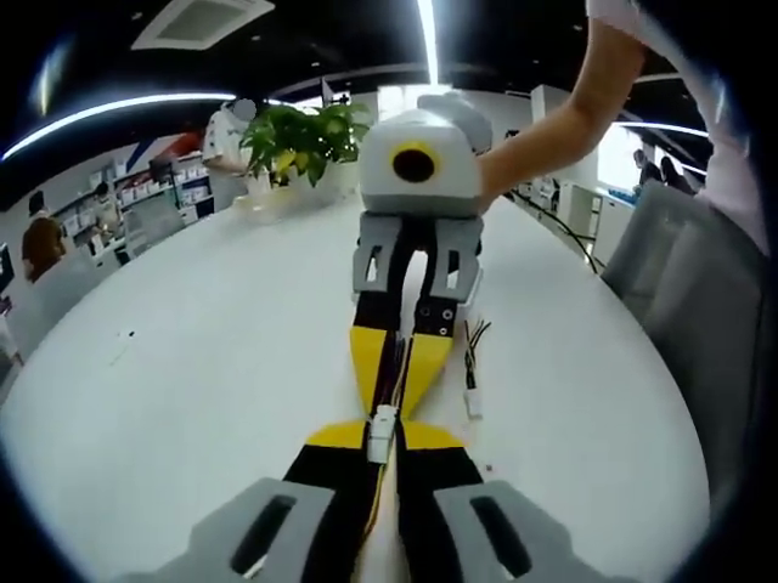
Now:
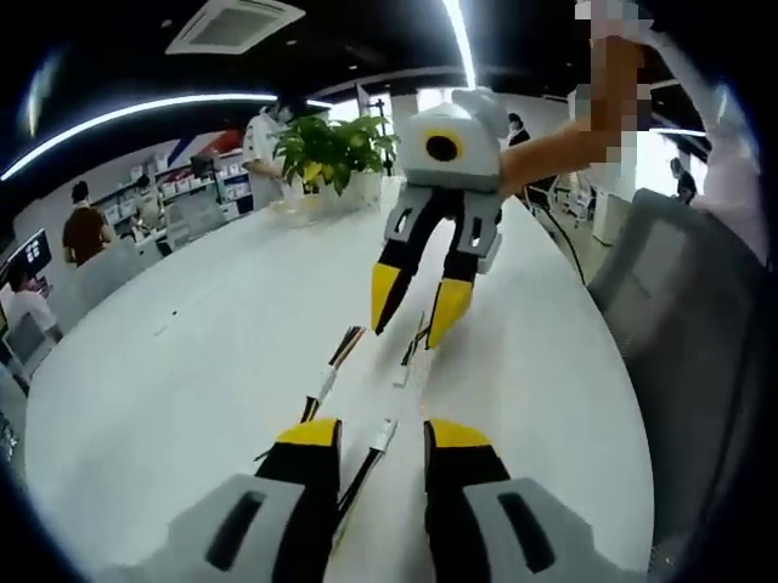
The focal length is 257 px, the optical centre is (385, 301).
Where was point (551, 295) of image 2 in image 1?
[576, 287]
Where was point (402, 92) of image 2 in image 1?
[363, 90]
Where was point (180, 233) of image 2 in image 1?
[138, 242]
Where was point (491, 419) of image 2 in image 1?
[582, 431]
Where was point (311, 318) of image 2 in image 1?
[317, 333]
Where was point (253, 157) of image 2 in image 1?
[215, 153]
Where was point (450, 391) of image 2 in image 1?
[532, 410]
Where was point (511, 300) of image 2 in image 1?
[543, 294]
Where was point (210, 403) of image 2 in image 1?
[200, 474]
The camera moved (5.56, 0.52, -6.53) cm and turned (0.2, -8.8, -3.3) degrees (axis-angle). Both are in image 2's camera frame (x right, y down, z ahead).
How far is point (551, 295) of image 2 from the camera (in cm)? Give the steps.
Match in image 1: (576, 287)
Lens distortion: too large to triangulate
Depth ≈ 26.9 cm
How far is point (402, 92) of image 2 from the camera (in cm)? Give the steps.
Match in image 1: (363, 90)
Lens distortion: too large to triangulate
Depth ≈ 443.9 cm
